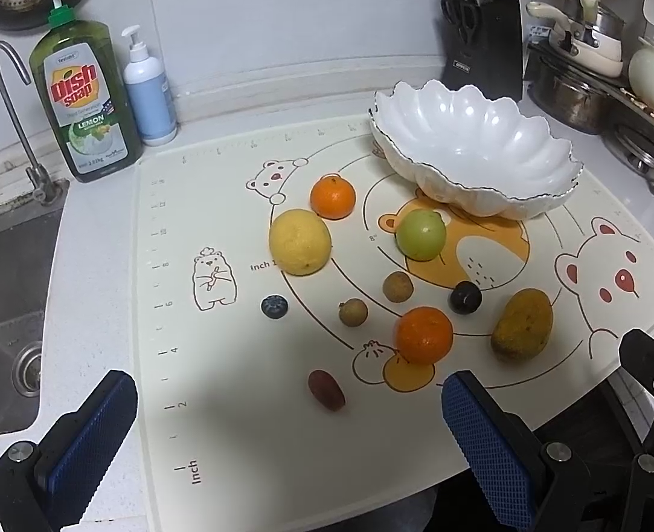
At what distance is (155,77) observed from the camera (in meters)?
0.417

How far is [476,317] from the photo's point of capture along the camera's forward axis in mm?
315

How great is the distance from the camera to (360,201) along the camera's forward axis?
41.4cm

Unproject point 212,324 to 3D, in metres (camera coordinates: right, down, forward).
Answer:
(-0.096, 0.050, 0.301)

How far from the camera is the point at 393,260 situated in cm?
35.6

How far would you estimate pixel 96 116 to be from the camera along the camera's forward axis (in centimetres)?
38.0

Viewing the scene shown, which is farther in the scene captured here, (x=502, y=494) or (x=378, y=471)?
(x=378, y=471)

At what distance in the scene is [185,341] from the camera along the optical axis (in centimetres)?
29.0

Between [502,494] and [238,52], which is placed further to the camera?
[238,52]

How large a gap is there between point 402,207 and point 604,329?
10.44 inches

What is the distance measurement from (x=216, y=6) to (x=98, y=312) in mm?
455

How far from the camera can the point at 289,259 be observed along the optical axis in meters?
0.308

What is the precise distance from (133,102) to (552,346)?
58.1 cm

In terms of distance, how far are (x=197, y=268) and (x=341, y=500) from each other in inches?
9.57

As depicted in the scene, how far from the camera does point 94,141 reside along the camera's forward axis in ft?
1.314

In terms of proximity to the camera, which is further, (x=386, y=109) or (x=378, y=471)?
(x=386, y=109)

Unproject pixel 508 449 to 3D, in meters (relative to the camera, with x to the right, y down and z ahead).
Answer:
(0.043, 0.041, 0.070)

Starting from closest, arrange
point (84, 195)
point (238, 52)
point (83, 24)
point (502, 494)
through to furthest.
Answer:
point (502, 494) → point (83, 24) → point (84, 195) → point (238, 52)

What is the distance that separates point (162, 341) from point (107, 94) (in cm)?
32.5

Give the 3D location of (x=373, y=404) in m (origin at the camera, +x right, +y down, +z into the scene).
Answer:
(0.036, 0.102, 0.262)

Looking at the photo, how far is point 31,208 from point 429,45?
75.9cm

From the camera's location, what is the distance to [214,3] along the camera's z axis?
430mm

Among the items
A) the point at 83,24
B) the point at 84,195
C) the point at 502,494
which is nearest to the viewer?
the point at 502,494
